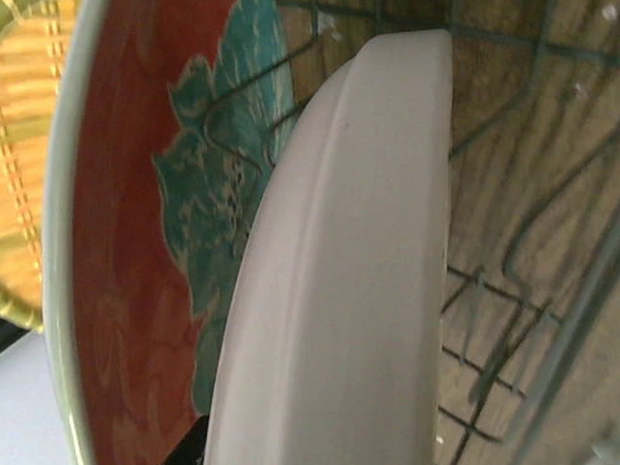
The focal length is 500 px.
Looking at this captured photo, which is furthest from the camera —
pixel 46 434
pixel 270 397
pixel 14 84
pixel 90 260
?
pixel 46 434

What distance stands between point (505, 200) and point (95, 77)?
176 mm

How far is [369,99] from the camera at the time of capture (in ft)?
0.252

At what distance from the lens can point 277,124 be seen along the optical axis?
0.790 ft

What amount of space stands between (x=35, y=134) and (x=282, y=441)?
0.185 meters

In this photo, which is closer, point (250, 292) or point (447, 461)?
point (250, 292)

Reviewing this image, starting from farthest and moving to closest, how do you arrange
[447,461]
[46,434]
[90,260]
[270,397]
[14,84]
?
[46,434] → [447,461] → [14,84] → [90,260] → [270,397]

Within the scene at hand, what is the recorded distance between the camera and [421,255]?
0.064 meters

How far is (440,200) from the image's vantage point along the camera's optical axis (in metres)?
0.067

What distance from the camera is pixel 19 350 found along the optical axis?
1.893 ft

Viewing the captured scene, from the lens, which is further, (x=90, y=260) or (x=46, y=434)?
(x=46, y=434)

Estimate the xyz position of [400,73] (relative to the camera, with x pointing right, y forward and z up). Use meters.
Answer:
(0.014, 0.079, 0.025)

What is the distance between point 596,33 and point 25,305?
0.241m

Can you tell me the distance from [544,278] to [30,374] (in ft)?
1.852

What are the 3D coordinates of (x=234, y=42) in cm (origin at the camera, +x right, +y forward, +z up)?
(-3.0, 19.6, 7.4)

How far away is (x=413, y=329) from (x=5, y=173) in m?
0.188

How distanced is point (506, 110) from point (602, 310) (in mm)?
101

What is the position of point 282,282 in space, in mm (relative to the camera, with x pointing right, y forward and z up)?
(-4, 65, -7)

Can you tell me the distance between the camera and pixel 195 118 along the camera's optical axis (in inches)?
6.85

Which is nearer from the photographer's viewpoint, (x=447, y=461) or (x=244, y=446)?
(x=244, y=446)

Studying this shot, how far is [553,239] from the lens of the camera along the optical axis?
0.216m

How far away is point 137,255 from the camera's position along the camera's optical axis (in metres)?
0.136

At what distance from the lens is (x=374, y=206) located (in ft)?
0.219
